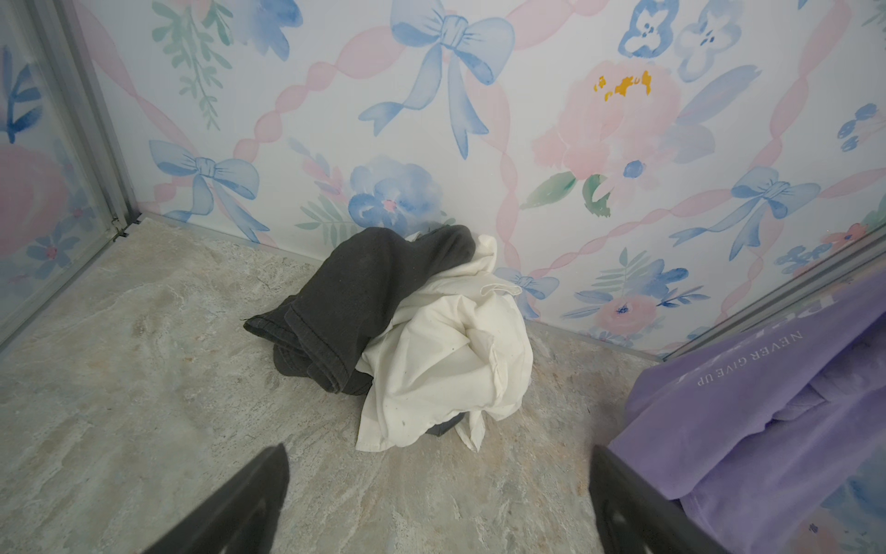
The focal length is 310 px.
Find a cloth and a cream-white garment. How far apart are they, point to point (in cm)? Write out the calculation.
Cloth: pixel (324, 324), depth ~ 30.5 cm
Cream-white garment: pixel (447, 362), depth ~ 33.2 cm
Gap in the image plane ~ 12.9 cm
Depth gap = 33.2 - 30.5 = 2.7 cm
Distance = sqrt(gap in the image plane**2 + depth gap**2) = sqrt(12.9**2 + 2.7**2) = 13.2 cm
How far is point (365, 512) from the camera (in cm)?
35.8
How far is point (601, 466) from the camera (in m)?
0.086
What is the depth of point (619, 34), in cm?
36.1
